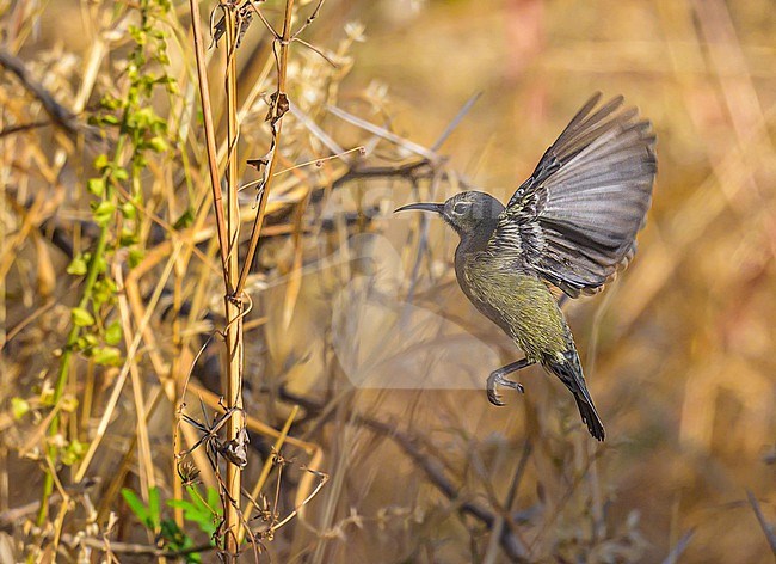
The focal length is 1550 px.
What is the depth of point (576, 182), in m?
0.39
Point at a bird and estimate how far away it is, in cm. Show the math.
Location: (555, 240)
Edges: (488, 398), (617, 97)
Span in pixels = sqrt((617 - 488)**2 + (398 - 97)**2) = 327 px
Actual span ~ 8.2 cm
Distance from the camera = focal length * actual span / span in pixels = 1550 * 8.2 / 327 = 38.9 cm
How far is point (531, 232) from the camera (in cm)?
39.3
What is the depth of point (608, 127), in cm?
37.8
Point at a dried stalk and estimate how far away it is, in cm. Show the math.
Location: (235, 306)
Edges: (231, 5), (235, 559)
Span in pixels = sqrt((235 - 231)**2 + (559 - 5)**2) = 554 px
Actual span ~ 15.7 cm
Distance from the camera = focal length * actual span / span in pixels = 1550 * 15.7 / 554 = 43.9 cm
